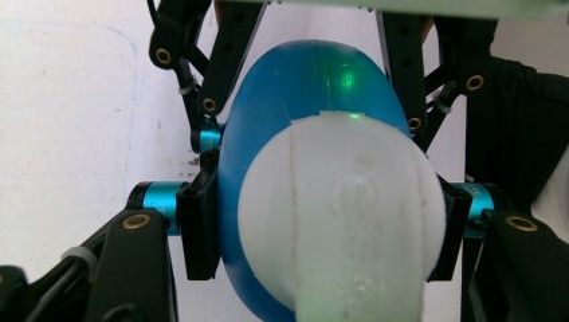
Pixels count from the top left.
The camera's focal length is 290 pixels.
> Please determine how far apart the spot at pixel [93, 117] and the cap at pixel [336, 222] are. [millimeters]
276
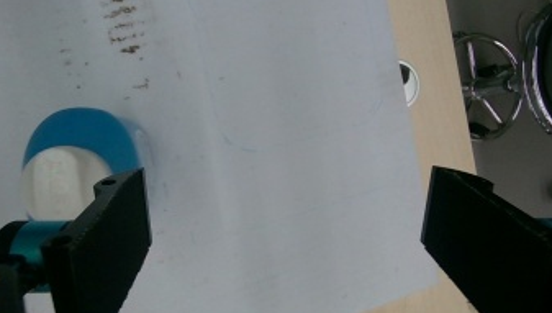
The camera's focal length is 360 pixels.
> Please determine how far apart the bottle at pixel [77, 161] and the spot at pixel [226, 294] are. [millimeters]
257
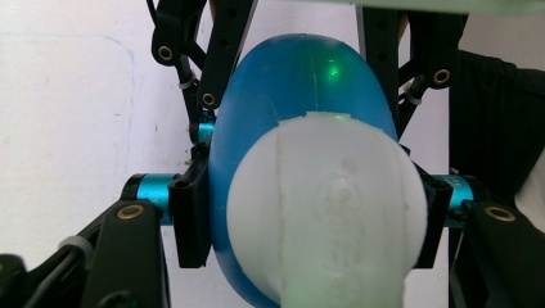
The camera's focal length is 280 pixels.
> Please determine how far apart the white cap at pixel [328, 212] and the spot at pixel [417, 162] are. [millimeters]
239
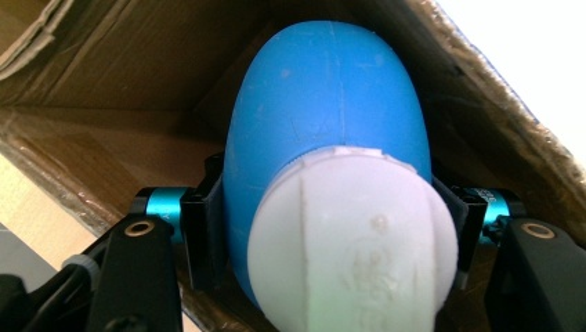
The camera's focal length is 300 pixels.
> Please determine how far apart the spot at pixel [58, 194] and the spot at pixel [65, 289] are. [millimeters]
32
